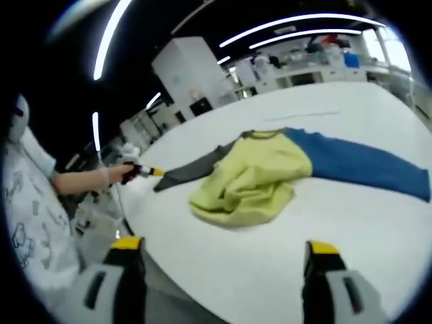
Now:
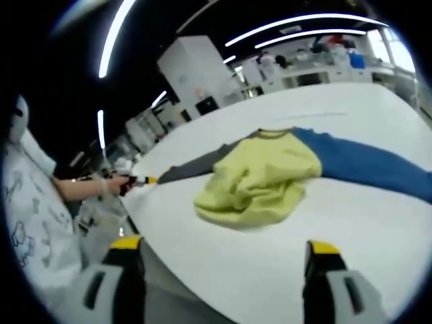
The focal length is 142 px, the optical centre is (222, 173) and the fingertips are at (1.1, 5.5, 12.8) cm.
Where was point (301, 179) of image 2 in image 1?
[290, 180]
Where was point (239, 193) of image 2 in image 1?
[228, 195]
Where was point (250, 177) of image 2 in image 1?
[240, 179]
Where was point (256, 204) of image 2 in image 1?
[244, 205]
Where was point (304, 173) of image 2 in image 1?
[294, 174]
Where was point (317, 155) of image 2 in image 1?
[308, 155]
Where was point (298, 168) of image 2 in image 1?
[287, 168]
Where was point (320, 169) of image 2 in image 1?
[310, 169]
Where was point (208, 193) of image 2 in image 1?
[204, 193]
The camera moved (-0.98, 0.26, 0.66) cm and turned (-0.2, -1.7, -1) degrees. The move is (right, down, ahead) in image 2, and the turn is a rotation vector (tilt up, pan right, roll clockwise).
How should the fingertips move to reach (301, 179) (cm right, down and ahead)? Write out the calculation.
Same point in image 1: (290, 180)
Lens distortion: too large to triangulate
Estimated depth ≈ 23.8 cm
Right of the camera ≈ 14.9 cm
Down from the camera ≈ 1.2 cm
Offset = (right, down, depth) − fingertips = (14.9, 1.2, 23.8) − (1.1, 5.5, 12.8) = (13.8, -4.3, 11.0) cm
Would closing now pinch that exact spot? no
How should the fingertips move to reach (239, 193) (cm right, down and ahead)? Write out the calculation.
Same point in image 1: (228, 195)
Lens distortion: small
Without the rotation = (228, 195) rotated by (0.2, 1.7, 1) degrees = (232, 195)
Disparity in x = 232 − 239 = -7 px, too small to triangulate
Estimated depth ≈ 22.7 cm
Right of the camera = (x − centre x) × depth ÷ focal length = (239 − 222) × 22.7 ÷ 142 = 2.7 cm
Down from the camera = (y − centre y) × depth ÷ focal length = (193 − 173) × 22.7 ÷ 142 = 3.2 cm
Offset = (right, down, depth) − fingertips = (2.7, 3.2, 22.7) − (1.1, 5.5, 12.8) = (1.6, -2.3, 9.9) cm
Would closing now pinch that exact spot? no
